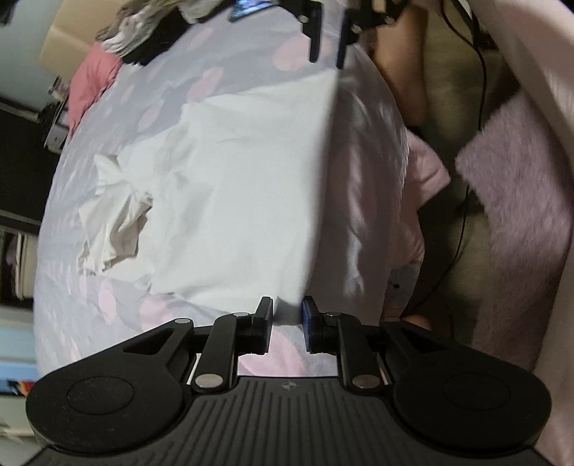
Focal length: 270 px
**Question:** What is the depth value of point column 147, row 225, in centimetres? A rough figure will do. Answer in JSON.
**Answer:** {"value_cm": 30}

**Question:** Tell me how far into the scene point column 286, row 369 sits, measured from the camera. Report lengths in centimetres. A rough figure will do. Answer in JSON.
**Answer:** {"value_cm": 18}

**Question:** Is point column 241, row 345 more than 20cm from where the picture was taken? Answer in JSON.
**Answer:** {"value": false}

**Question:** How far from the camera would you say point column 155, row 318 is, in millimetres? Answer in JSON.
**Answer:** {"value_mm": 261}

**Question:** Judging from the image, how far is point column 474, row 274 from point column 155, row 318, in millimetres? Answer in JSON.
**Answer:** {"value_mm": 581}

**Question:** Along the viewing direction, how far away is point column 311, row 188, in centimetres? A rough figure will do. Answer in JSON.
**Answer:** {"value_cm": 17}

